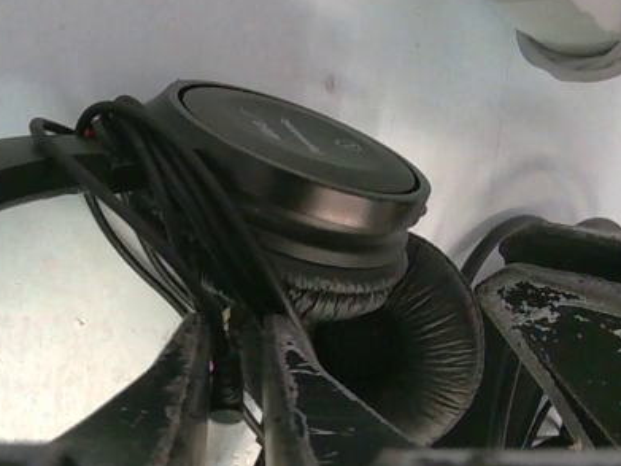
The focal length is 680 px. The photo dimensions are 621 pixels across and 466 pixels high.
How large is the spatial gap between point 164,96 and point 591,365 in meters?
0.109

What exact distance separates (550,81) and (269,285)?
24.1cm

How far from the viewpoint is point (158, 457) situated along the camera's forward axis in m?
0.074

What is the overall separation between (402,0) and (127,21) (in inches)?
4.33

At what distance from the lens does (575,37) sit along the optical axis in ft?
0.782

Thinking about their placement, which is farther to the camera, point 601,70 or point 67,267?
point 601,70

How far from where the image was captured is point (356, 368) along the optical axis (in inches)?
7.10

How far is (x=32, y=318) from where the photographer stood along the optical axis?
16.6 cm

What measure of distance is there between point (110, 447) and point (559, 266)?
0.120m

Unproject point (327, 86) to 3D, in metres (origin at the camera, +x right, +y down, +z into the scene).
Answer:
(0.005, -0.047, 0.224)

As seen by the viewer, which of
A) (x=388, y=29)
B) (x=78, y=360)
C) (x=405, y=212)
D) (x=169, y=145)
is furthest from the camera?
(x=388, y=29)

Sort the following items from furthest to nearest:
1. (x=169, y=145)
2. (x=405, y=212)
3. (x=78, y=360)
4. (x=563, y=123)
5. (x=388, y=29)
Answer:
(x=563, y=123) → (x=388, y=29) → (x=78, y=360) → (x=405, y=212) → (x=169, y=145)

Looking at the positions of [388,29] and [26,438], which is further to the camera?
[388,29]

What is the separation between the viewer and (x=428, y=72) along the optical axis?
260 mm

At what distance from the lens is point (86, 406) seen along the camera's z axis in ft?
0.599

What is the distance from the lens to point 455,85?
0.905ft

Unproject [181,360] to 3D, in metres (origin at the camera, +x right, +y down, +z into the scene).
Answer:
(-0.022, 0.021, 0.113)

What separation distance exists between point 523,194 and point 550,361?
7.66 inches

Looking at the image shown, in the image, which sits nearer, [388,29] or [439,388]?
[439,388]

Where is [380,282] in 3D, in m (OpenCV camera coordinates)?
(0.015, 0.011, 0.156)

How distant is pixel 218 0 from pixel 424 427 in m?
0.127

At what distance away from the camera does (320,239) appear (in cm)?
14.4

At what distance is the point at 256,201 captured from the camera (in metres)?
0.139
